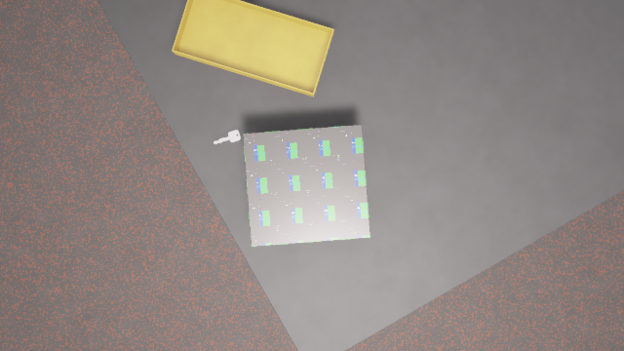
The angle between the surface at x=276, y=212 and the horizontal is 0 deg.
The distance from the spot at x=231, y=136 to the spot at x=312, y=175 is 186 mm.
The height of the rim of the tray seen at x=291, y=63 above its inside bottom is 20 mm.
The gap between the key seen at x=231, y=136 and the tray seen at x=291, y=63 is 104 mm.
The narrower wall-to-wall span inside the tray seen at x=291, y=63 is 123 mm.
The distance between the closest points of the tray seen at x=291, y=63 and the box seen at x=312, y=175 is 69 mm.
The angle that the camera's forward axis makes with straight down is 1 deg.
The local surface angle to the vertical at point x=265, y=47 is 90 deg.
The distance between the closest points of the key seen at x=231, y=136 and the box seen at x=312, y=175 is 16 mm.
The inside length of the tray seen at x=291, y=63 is 273 mm.
